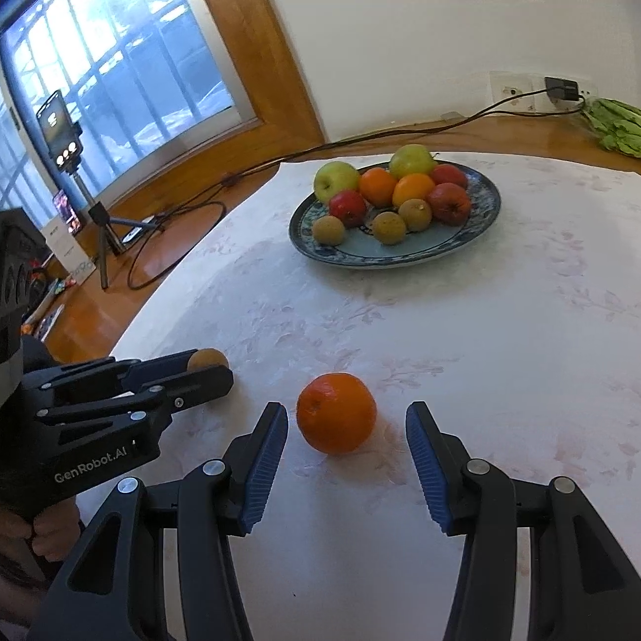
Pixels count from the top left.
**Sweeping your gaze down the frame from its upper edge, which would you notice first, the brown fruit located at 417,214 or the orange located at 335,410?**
The brown fruit.

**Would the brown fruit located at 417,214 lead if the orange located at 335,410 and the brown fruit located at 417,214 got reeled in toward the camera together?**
No.

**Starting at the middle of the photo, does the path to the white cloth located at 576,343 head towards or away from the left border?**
Away from.

